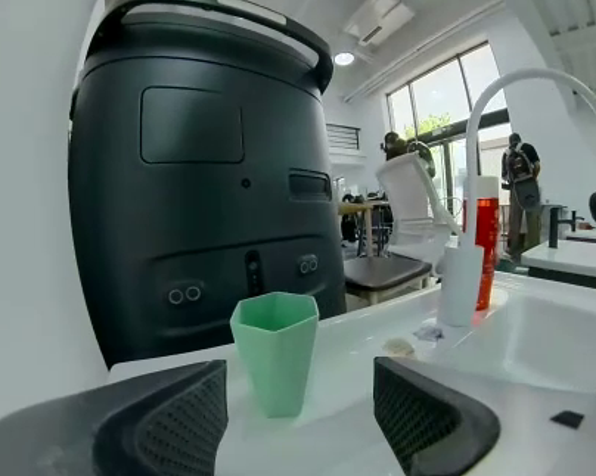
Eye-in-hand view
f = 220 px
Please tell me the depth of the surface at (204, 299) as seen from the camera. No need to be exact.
0.31 m
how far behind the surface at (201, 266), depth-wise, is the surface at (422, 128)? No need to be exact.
4.82 m
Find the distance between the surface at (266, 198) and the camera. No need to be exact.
0.37 m
